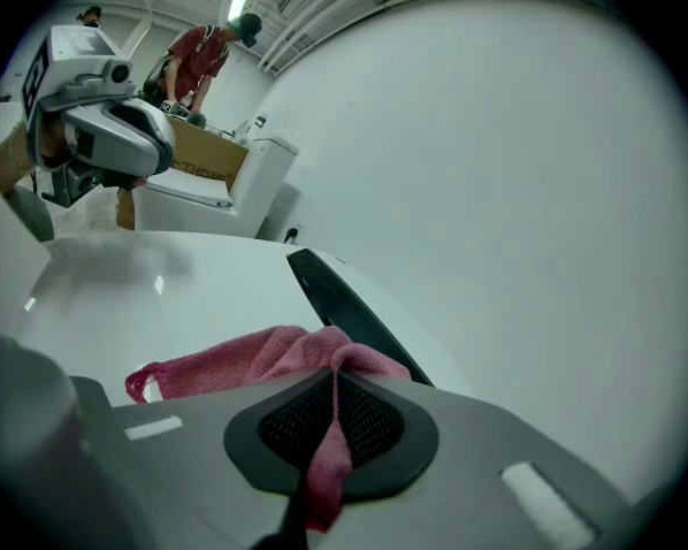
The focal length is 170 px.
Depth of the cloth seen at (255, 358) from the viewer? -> That's 11 centimeters.
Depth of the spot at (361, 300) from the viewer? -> That's 21 centimeters.
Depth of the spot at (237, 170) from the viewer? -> That's 77 centimeters.
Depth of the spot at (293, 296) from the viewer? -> That's 19 centimeters.
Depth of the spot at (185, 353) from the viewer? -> That's 8 centimeters.
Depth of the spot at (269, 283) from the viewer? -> That's 18 centimeters.
